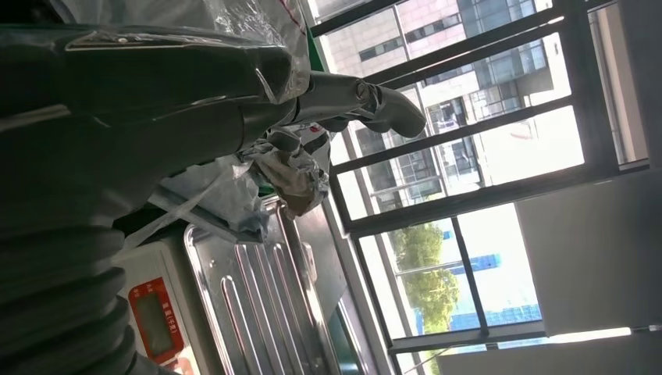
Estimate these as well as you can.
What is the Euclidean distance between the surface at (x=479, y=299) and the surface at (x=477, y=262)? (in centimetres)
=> 32 centimetres
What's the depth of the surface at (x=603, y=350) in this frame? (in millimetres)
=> The surface at (x=603, y=350) sits about 2140 millimetres away.
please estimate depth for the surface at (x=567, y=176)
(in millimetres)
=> I'd estimate 2145 millimetres.
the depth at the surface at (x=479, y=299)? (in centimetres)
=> Roughly 269 centimetres.
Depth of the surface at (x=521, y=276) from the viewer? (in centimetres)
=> Its depth is about 252 centimetres.
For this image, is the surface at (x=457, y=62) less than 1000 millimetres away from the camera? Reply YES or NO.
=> NO
